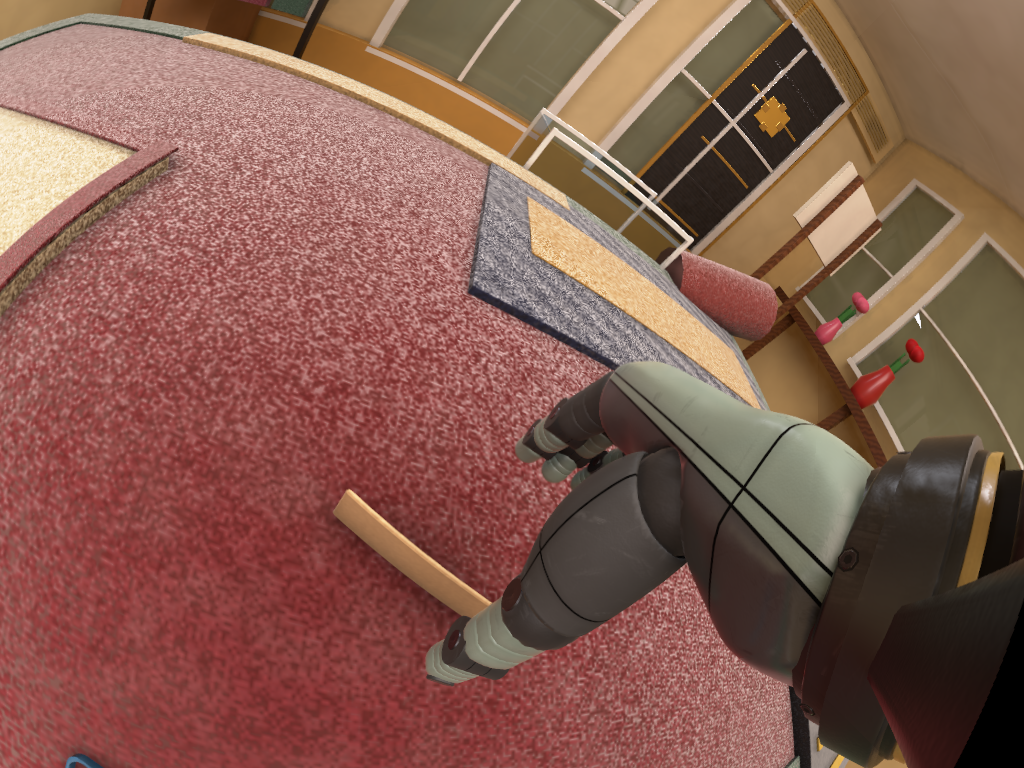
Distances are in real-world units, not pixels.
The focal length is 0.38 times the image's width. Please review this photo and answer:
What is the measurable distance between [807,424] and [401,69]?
9.057ft

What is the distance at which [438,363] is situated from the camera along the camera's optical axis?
39.8 centimetres

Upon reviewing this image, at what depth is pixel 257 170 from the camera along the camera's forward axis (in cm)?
39.6

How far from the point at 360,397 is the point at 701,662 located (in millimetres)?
490

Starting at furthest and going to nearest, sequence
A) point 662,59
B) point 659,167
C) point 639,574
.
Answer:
1. point 659,167
2. point 662,59
3. point 639,574

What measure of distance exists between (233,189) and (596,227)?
92.5cm

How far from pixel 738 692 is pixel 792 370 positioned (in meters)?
2.946

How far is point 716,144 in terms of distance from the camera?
218.3cm

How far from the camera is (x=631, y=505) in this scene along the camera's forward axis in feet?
0.278

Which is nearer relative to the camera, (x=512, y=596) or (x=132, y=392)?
(x=512, y=596)

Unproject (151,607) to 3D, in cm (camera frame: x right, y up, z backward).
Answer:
(-21.7, -13.4, -13.4)

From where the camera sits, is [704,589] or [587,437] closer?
[704,589]

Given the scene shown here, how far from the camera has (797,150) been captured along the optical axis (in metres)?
2.062

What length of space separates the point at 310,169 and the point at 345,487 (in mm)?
473

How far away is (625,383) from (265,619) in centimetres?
24.8

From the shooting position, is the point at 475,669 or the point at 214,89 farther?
the point at 214,89

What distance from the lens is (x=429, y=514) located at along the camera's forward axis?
0.969 feet

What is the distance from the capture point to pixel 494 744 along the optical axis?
200mm

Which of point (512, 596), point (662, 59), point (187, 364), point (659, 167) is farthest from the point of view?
point (659, 167)

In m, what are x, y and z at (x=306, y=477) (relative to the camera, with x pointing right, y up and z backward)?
(-0.150, -0.068, -0.252)

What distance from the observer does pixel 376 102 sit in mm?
737

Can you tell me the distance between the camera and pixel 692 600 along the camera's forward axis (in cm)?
40.7

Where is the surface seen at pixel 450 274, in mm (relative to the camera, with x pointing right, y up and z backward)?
(-82, 146, -503)
